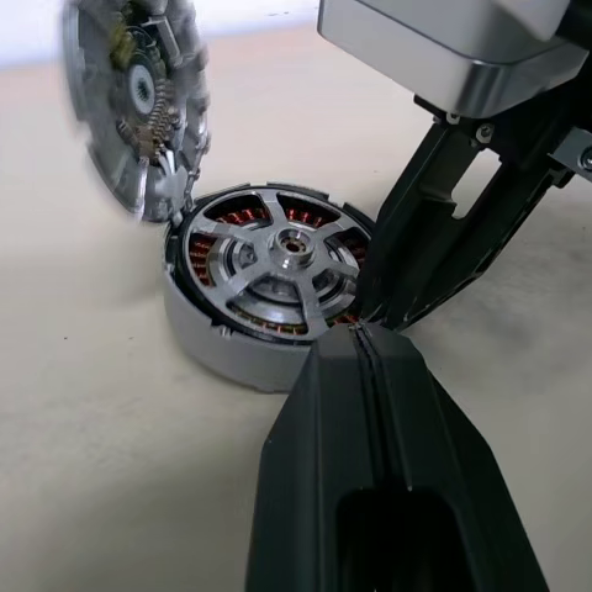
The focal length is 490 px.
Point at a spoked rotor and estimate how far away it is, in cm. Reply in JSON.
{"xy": [278, 258], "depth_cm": 17.1}
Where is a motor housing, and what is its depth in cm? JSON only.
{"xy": [205, 338], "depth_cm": 15.9}
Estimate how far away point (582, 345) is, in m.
0.181
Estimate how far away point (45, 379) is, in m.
0.170
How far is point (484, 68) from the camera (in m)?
0.085
